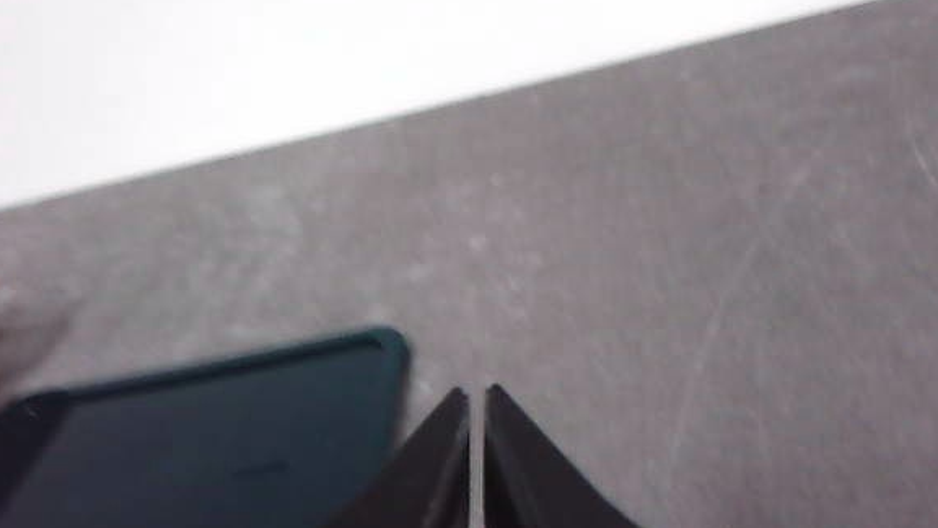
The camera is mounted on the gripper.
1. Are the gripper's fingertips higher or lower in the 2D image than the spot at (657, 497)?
higher
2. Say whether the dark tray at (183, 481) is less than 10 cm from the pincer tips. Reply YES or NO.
NO
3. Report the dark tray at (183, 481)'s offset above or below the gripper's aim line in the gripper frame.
down 17.4 cm
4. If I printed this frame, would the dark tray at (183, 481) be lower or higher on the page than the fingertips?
lower
